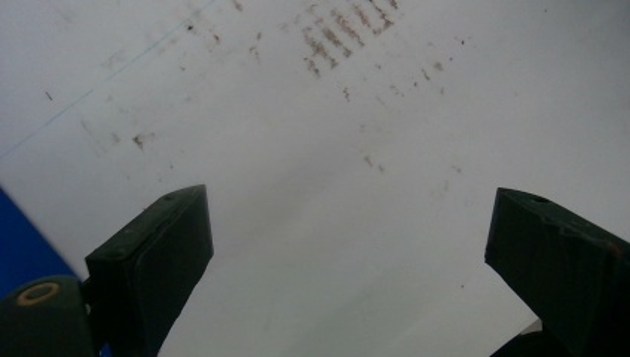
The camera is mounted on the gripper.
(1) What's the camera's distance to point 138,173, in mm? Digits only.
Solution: 199
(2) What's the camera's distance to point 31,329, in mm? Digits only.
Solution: 52
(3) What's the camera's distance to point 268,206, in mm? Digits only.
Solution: 206
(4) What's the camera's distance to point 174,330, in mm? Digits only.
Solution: 206
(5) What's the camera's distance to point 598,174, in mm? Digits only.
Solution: 222
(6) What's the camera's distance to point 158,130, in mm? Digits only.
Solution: 198
